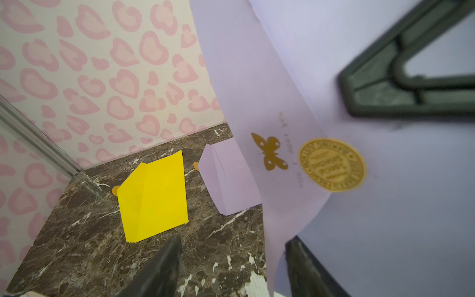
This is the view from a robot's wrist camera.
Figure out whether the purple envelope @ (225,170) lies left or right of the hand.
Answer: left
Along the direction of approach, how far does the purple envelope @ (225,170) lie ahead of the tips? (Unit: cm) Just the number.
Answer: 28.7
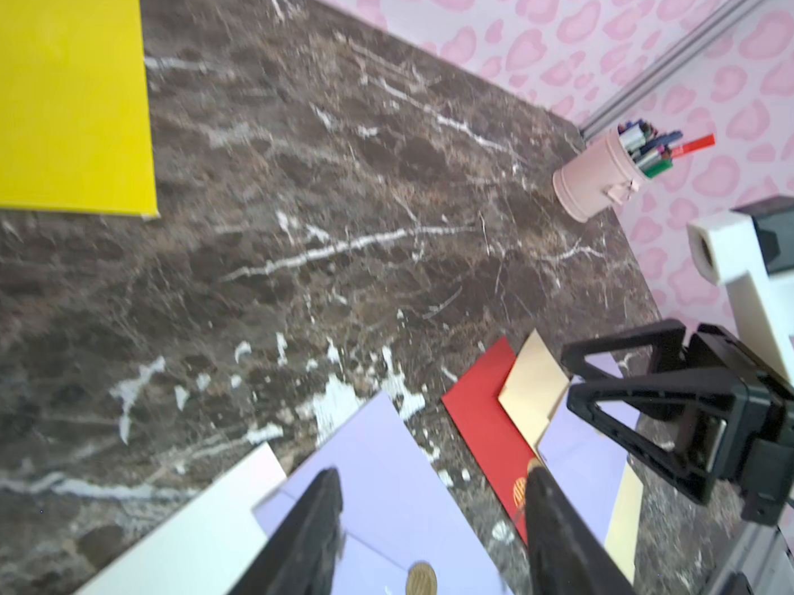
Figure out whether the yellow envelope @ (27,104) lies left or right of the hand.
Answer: left
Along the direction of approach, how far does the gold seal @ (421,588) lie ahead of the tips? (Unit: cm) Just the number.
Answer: 7.4
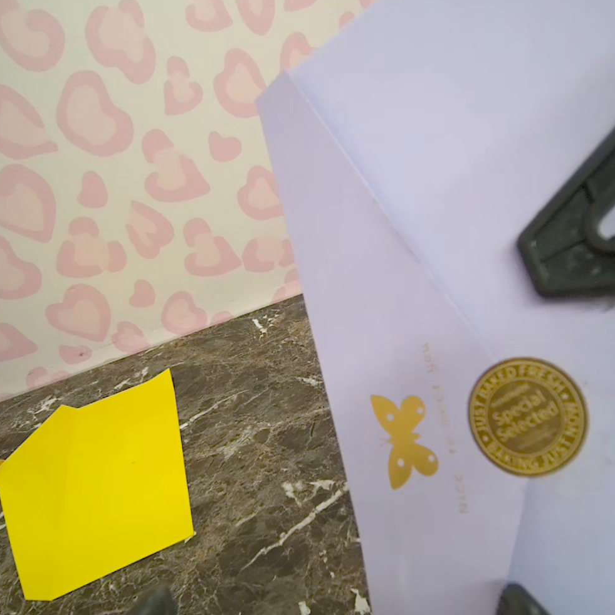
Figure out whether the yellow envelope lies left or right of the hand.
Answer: left
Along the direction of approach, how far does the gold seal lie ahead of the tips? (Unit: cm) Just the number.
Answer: 1.4
